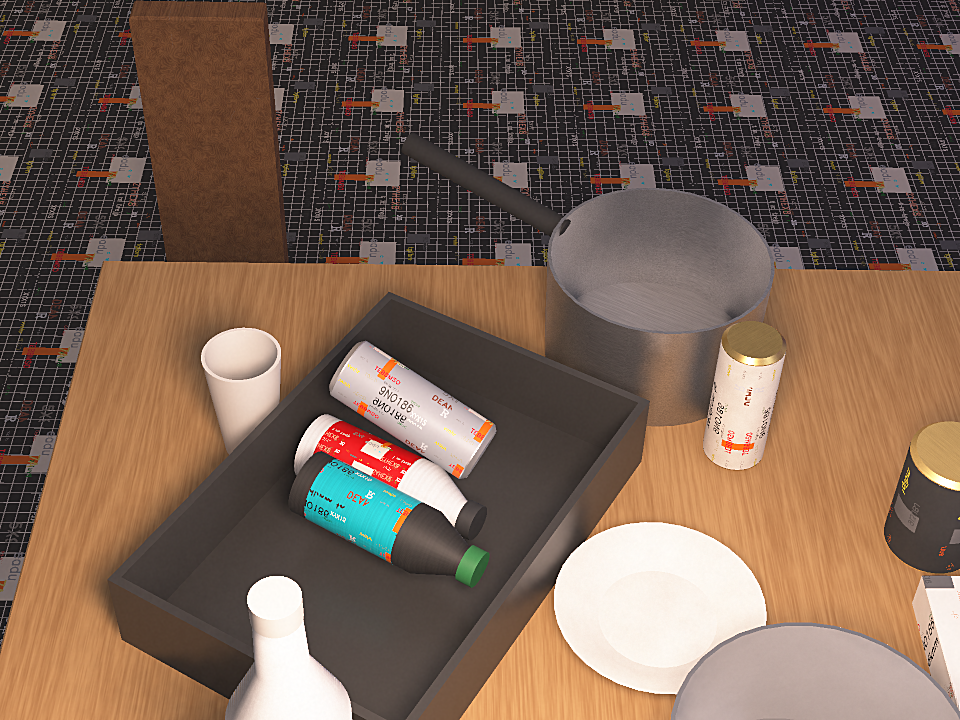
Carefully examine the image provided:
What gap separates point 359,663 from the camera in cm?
116.5

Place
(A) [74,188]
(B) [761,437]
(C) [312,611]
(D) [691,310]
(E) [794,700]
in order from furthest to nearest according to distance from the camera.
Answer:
(A) [74,188] > (D) [691,310] > (B) [761,437] > (C) [312,611] > (E) [794,700]

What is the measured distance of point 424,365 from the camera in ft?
4.566

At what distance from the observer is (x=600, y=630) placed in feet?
3.905

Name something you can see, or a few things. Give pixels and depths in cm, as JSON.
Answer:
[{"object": "can", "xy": [412, 409], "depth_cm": 121.9}, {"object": "bottle", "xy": [383, 520], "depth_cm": 117.3}]

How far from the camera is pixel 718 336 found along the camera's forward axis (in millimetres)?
1290

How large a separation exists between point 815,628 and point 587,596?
0.208 m

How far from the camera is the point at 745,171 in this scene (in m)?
2.973

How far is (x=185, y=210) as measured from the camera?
2504mm

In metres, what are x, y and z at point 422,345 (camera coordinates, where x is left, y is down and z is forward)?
(0.052, -0.013, 1.376)

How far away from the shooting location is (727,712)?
111.6cm

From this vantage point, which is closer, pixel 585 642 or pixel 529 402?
pixel 585 642

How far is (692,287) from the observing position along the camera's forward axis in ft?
4.850

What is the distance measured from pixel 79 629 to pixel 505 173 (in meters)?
1.890

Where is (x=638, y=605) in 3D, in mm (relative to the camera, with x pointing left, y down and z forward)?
(-126, 195, 1209)

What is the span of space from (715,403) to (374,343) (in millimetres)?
308

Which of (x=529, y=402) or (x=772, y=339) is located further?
(x=529, y=402)

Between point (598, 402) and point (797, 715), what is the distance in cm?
31.2
